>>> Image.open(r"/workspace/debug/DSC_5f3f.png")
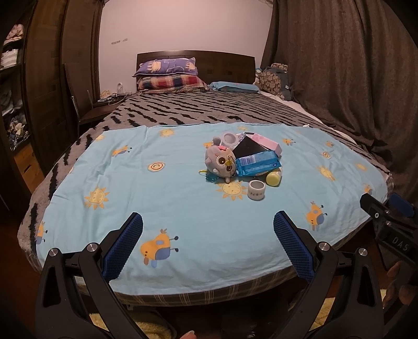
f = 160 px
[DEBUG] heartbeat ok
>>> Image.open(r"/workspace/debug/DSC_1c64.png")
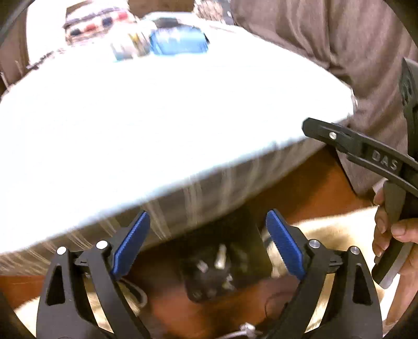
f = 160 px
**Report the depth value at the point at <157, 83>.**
13.1 cm.

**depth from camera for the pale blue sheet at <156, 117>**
11.1 cm.

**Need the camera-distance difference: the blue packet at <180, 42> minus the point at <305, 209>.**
-46.3 cm.

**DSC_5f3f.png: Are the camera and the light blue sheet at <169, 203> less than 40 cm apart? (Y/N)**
Y.

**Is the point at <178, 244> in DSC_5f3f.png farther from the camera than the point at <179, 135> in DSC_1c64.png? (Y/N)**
Y.

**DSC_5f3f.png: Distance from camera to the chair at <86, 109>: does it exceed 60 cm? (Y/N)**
Y.

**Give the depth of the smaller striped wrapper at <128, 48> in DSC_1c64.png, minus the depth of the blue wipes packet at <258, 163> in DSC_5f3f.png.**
-16.6 cm.

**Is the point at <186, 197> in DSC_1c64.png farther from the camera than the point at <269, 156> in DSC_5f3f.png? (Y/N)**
N.

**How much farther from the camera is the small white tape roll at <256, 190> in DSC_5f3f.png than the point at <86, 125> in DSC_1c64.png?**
19.3 cm.

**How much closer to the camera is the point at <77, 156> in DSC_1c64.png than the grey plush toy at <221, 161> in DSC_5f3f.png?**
23.9 cm.

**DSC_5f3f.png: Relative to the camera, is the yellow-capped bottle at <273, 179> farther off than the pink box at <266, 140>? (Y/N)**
N.

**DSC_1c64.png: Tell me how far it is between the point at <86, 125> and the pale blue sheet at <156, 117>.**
5.7 cm.

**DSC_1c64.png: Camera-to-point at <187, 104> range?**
12.3 cm.

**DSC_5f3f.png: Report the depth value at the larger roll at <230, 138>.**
43.3 cm.

